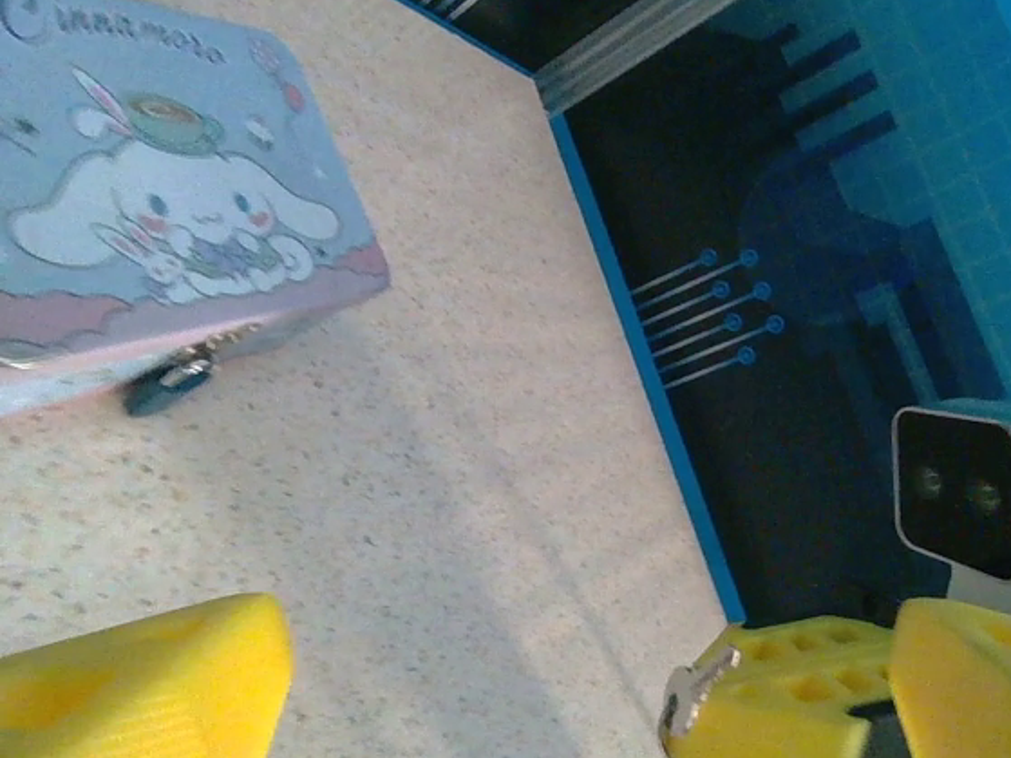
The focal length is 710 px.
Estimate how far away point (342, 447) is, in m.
0.366
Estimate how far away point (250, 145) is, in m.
0.284
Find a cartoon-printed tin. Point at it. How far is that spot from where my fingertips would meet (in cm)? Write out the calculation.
Where the fingertips would meet: pixel (588, 632), depth ~ 9.3 cm
Cartoon-printed tin: pixel (183, 219), depth ~ 24.7 cm
Ahead = object depth - fingertip depth = 24.7 - 9.3 = 15.4 cm
Right of the fingertips ~ -14.1 cm
Down from the fingertips ~ -8.9 cm
Distance = sqrt(ahead**2 + right**2 + down**2) = sqrt(15.4**2 + (-14.1)**2 + (-8.9)**2) = 22.7 cm
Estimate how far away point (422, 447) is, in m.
0.416
